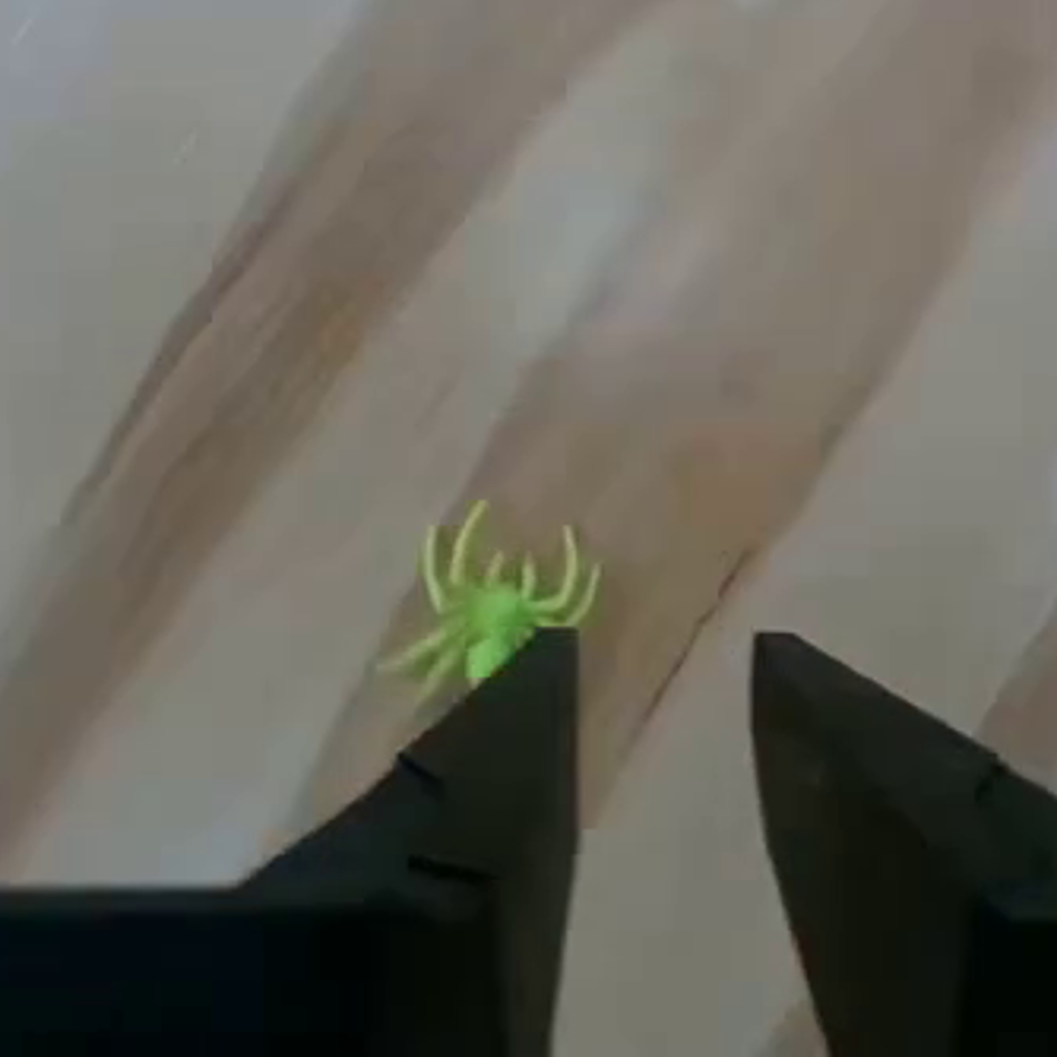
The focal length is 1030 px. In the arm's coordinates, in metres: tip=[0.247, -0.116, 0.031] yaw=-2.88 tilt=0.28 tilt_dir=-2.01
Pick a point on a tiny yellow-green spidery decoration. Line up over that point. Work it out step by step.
Tiny yellow-green spidery decoration: pixel (492, 612)
Going straight down, the gripper lands at: (596, 591)
Gap right in the image ≈ -0.015 m
Gap up in the image ≈ -0.002 m
Image right, in the arm's axes = (cos(yaw), sin(yaw)) = (cos(-2.88), sin(-2.88)) = (-0.966, -0.259)
Image up, in the arm's axes = (-sin(yaw), cos(yaw)) = (0.259, -0.966)
Move = gap right × image right + gap up × image up = -0.015 × (-0.966, -0.259) + (-0.002) × (0.259, -0.966) = (0.014, 0.006) m
Target = tip + move = (0.247, -0.116) + (0.014, 0.006) = (0.261, -0.110) m
Length of the move = √(0.014² + 0.006²) = 0.015 m
Lined up before moving (within 0.02 m)? 0.015 < 0.02, so yes
